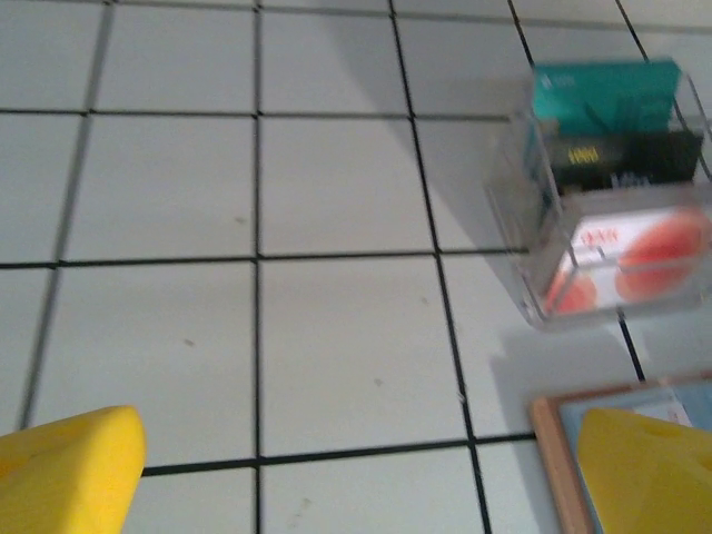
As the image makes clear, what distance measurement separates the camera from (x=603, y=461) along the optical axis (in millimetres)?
86

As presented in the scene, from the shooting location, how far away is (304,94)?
0.287 metres

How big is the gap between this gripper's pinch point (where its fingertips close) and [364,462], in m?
0.119

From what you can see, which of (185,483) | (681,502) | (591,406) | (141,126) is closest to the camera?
(681,502)

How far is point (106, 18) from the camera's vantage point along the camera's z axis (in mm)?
294

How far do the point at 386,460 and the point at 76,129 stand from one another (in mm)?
251

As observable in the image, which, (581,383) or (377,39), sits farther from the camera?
(377,39)

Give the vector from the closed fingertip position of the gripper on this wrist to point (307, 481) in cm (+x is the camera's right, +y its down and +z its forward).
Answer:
(-2.2, 5.9, 10.0)

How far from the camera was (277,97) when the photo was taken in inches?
11.12

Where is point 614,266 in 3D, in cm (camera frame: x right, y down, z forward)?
(13.1, -0.2, 21.9)

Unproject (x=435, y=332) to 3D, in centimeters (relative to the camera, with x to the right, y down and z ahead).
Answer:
(4.2, 3.3, 22.9)

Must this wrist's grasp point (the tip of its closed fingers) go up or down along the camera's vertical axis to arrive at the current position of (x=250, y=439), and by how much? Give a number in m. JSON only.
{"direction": "down", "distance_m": 0.043}

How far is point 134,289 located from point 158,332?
27 millimetres

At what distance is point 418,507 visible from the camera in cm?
19.4

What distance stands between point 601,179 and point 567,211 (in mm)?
39

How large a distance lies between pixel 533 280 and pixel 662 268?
0.217 feet

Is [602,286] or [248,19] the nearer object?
[602,286]

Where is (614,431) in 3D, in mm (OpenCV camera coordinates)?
(49, 30, 82)

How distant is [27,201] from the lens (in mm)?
233

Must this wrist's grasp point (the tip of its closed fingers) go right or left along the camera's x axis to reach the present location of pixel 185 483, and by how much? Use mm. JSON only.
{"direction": "left", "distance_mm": 74}

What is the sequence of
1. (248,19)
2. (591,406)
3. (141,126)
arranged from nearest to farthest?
(591,406) → (141,126) → (248,19)

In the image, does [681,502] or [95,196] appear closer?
[681,502]

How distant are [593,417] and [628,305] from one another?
187 millimetres

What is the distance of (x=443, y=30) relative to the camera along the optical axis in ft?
1.078

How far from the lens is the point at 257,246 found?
0.238m

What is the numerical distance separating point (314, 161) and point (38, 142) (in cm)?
15.7

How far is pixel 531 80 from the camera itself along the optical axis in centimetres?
22.0
